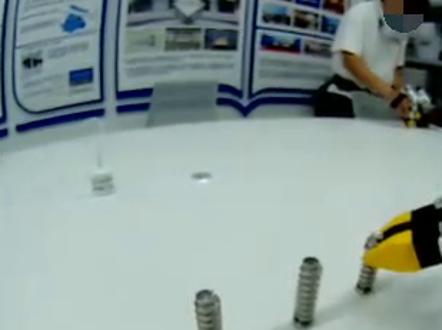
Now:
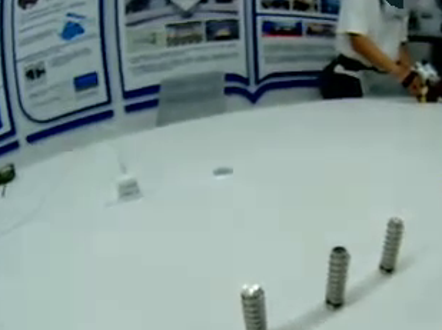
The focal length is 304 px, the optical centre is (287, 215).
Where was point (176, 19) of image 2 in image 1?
[177, 23]
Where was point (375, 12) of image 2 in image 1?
[373, 33]
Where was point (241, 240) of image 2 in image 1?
[210, 246]
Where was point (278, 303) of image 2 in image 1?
[240, 319]
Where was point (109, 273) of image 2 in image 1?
[71, 267]
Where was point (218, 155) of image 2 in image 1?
[200, 160]
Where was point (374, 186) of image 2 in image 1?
[356, 203]
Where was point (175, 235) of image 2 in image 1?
[143, 235]
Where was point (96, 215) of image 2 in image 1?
[69, 207]
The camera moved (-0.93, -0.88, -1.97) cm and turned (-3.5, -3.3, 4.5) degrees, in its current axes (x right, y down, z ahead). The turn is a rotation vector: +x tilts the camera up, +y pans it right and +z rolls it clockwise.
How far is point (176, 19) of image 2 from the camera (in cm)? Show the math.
Same point in image 1: (177, 23)
Lens distortion: too large to triangulate
Depth: about 169.1 cm
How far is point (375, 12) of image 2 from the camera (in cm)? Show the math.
Same point in image 1: (373, 33)
Lens distortion: too large to triangulate
Depth: about 122.6 cm
